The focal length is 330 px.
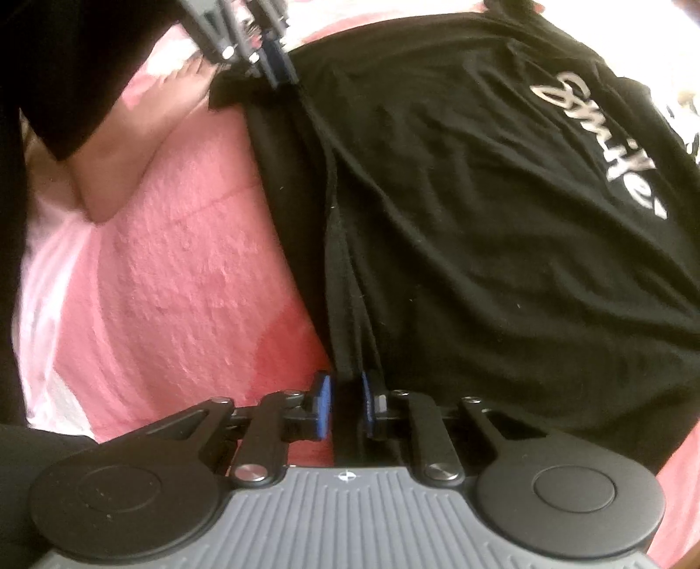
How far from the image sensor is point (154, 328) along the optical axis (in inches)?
7.29

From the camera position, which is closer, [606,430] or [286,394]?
[286,394]

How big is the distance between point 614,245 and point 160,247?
31.4 centimetres

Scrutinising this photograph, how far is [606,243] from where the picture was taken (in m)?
0.163

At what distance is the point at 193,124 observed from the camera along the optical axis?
0.246 m

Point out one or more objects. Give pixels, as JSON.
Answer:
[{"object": "black trouser leg", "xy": [65, 65]}]

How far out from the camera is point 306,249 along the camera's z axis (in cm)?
18.5

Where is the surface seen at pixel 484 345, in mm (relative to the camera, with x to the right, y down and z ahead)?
(68, 22, 155)

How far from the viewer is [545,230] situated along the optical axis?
0.171 metres

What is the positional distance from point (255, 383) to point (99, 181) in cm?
24.7

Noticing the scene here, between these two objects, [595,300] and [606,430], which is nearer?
[606,430]

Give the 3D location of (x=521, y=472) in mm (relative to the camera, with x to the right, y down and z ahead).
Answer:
(34, 34, 52)

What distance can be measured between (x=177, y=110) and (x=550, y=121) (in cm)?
34.4

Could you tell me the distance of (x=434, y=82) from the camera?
0.222 m

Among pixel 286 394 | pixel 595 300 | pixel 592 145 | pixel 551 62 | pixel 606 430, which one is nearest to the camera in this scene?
pixel 286 394

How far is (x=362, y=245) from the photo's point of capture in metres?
0.182

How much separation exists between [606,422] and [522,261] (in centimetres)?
10.6

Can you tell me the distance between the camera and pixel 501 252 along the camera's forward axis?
170 millimetres
